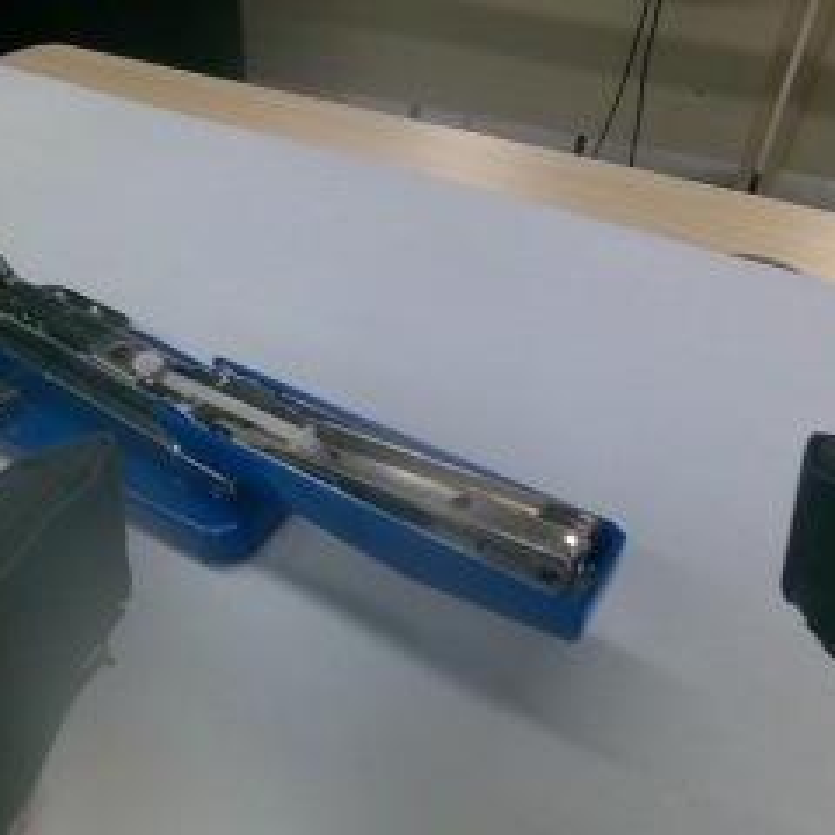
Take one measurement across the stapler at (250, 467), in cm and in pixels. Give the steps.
True span ≈ 4.7 cm
Edge pixels: (210, 560), (287, 385)
Apparent span = √((287 - 210)² + (560 - 385)²) = 191 px
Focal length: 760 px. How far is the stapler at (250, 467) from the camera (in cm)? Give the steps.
Distance = focal length · true span / apparent span = 760 · 4.7 / 191 = 18.7 cm
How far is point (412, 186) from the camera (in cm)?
33.9
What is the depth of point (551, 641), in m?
0.172
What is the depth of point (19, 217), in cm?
32.8
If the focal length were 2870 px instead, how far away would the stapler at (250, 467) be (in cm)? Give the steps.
Distance = focal length · true span / apparent span = 2870 · 4.7 / 191 = 70.6 cm
